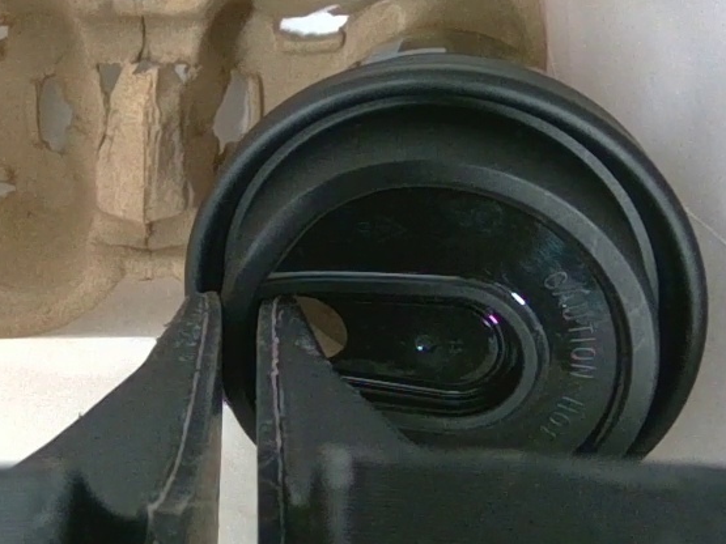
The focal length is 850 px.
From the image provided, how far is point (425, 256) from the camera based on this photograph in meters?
0.149

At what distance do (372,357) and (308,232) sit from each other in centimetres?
2.7

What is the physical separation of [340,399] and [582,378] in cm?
6.9

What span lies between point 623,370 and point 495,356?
21 mm

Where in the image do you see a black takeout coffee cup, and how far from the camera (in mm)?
(471, 259), 149 mm

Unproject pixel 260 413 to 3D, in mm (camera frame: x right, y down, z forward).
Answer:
(-11, 15, 92)

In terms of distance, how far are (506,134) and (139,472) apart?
94 mm

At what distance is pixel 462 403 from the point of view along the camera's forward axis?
157 millimetres

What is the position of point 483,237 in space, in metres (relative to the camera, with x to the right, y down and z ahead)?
(0.020, -0.006, 0.147)

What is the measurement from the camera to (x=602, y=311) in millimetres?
149

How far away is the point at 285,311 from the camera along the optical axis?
13.1 centimetres

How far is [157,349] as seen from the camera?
11.3 cm

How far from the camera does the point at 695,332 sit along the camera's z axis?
15.5 centimetres

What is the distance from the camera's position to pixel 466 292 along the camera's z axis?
14.7 centimetres

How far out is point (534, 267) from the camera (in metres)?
0.148
